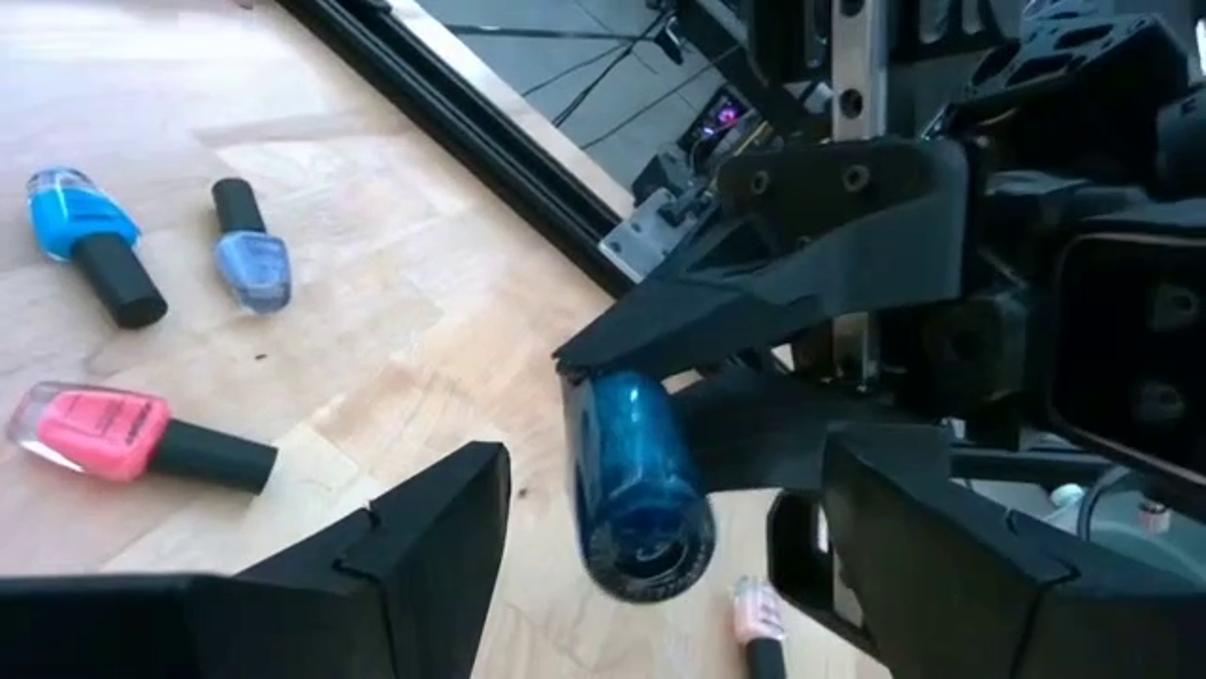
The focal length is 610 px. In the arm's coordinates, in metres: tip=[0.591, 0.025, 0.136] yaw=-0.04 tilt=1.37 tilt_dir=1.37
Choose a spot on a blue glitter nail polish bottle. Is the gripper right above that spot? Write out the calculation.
Blue glitter nail polish bottle: pixel (635, 481)
Where the gripper would land: below the picture
Offset right in the picture ~ -0.014 m
Offset up in the picture ~ -0.021 m, after correcting for the viewing angle (in raw pixels, the point is above the landing spot)
Picture right, in the arm's axes = (cos(yaw), sin(yaw)) = (cos(-0.04), sin(-0.04)) = (0.999, -0.040)
Picture up, in the arm's axes = (-sin(yaw), cos(yaw)) = (0.040, 0.999)
Move = offset right * picture right + offset up * picture up = -0.014 * (0.999, -0.040) + (-0.021) * (0.040, 0.999) = (-0.015, -0.020) m
New position = tip + move = (0.591, 0.025) + (-0.015, -0.020) = (0.576, 0.005) m
Length of the move = sqrt((-0.015)**2 + (-0.020)**2) = 0.025 m
Lined up (within 0.02 m)? 0.025 >= 0.02, so no
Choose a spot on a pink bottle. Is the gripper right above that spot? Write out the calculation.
Pink bottle: pixel (114, 430)
Where the gripper would land: below the picture
Offset right in the picture ~ -0.097 m
Offset up in the picture ~ 0.044 m
Picture right, in the arm's axes = (cos(yaw), sin(yaw)) = (cos(-0.04), sin(-0.04)) = (0.999, -0.040)
Picture up, in the arm's axes = (-sin(yaw), cos(yaw)) = (0.040, 0.999)
Move = offset right * picture right + offset up * picture up = -0.097 * (0.999, -0.040) + 0.044 * (0.040, 0.999) = (-0.095, 0.048) m
New position = tip + move = (0.591, 0.025) + (-0.095, 0.048) = (0.496, 0.073) m
Length of the move = sqrt((-0.095)**2 + 0.048**2) = 0.106 m
Lined up (within 0.02 m)? 0.106 >= 0.02, so no
